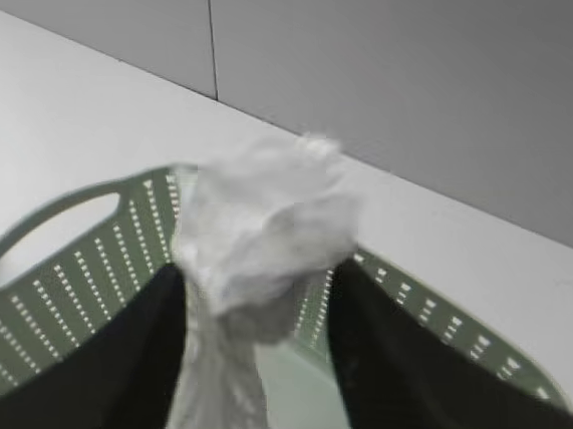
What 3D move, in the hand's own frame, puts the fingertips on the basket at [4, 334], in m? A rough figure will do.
0.11 to the left, then 0.07 down, then 0.08 forward
